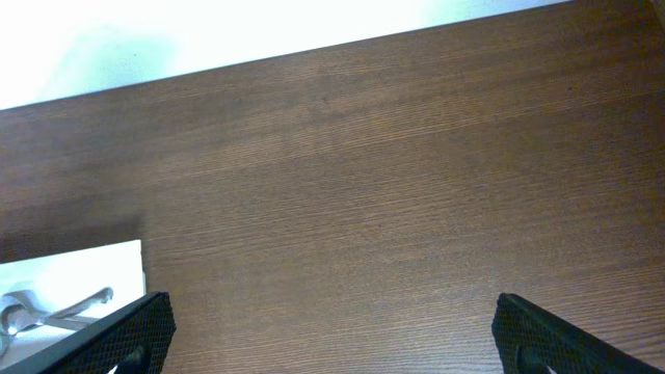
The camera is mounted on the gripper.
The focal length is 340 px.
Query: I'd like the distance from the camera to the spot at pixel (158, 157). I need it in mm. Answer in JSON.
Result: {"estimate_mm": 428}
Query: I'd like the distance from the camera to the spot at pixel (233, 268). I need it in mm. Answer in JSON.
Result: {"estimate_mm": 385}
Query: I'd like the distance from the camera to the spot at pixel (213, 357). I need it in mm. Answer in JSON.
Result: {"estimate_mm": 362}
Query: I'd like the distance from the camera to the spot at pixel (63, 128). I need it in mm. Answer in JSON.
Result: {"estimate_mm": 451}
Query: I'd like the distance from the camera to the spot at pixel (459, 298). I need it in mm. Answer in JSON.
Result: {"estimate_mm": 356}
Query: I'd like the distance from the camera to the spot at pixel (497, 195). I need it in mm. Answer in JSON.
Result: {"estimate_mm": 381}
